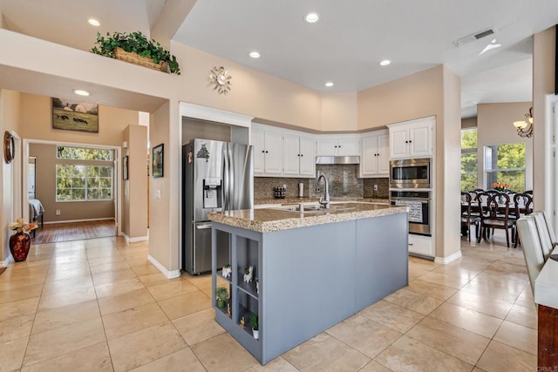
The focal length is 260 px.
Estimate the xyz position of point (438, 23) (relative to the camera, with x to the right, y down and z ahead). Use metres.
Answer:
(1.79, -1.83, 2.97)

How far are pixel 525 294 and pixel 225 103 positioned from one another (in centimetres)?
427

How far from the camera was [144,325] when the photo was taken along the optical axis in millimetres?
2246

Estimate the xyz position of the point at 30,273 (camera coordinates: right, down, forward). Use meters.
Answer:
(-3.35, 1.17, 3.56)

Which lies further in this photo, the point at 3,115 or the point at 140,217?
the point at 140,217

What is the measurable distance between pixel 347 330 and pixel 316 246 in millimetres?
744

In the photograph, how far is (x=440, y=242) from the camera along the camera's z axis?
13.1ft

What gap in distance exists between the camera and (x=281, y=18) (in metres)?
2.91

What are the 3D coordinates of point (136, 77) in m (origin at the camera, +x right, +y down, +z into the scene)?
(-1.67, -1.28, 3.11)

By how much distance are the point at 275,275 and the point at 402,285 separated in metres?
1.92

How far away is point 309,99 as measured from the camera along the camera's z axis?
5.12 meters

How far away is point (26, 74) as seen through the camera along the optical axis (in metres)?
2.64

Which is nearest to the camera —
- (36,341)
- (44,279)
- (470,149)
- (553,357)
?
(553,357)

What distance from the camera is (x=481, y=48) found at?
11.6 feet

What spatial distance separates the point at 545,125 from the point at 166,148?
471 cm

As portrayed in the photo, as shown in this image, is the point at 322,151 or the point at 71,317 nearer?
the point at 71,317

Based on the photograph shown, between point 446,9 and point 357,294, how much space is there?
301cm

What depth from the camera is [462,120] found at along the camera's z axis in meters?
8.51

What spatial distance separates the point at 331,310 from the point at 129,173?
5.07 metres

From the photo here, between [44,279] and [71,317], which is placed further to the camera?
[44,279]

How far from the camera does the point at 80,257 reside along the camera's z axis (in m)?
4.37

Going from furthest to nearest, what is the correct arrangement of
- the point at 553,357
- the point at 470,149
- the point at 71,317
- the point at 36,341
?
the point at 470,149, the point at 71,317, the point at 36,341, the point at 553,357

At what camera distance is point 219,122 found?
388cm
